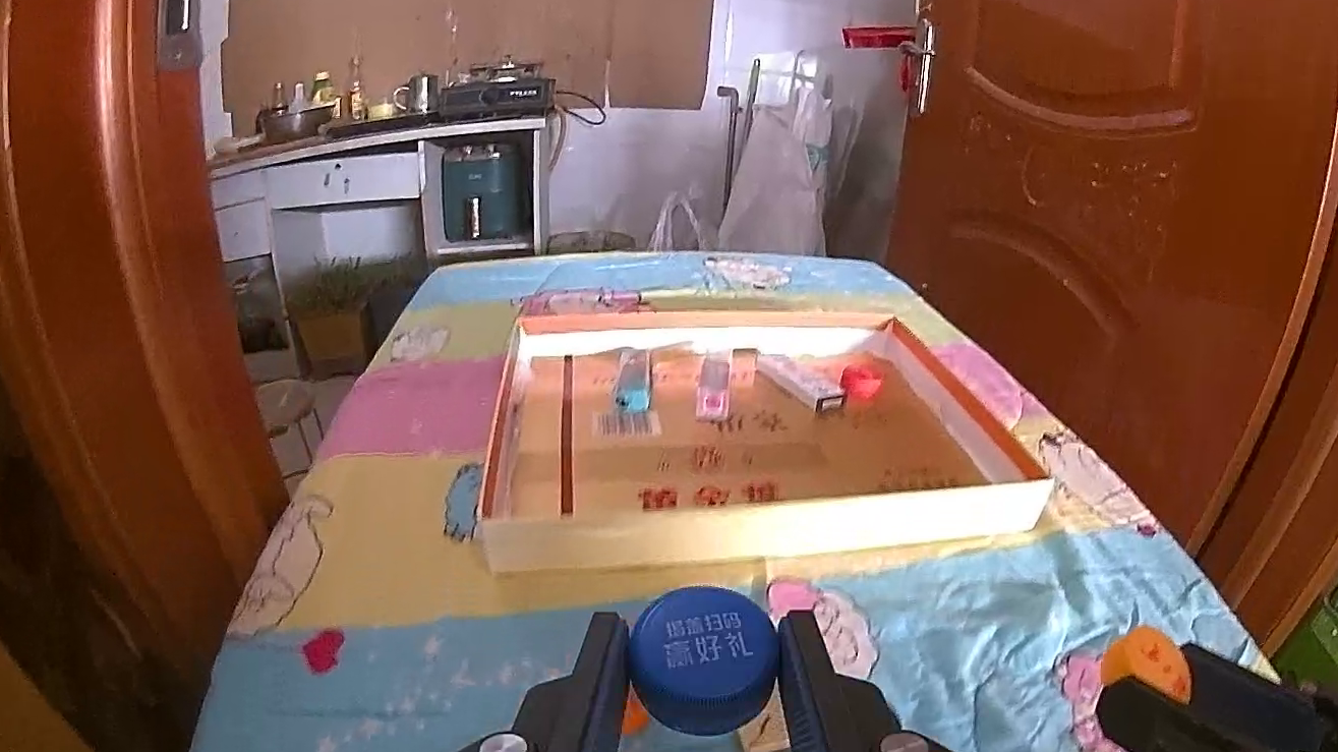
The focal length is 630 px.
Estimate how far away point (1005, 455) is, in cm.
35.2
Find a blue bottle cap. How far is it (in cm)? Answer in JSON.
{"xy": [703, 656], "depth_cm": 11.4}
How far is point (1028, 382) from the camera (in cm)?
80.7
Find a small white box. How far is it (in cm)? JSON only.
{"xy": [803, 386], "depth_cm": 41.1}
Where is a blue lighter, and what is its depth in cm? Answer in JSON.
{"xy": [632, 381], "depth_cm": 39.9}
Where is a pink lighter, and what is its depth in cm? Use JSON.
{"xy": [714, 389], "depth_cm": 38.1}
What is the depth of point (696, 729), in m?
0.114
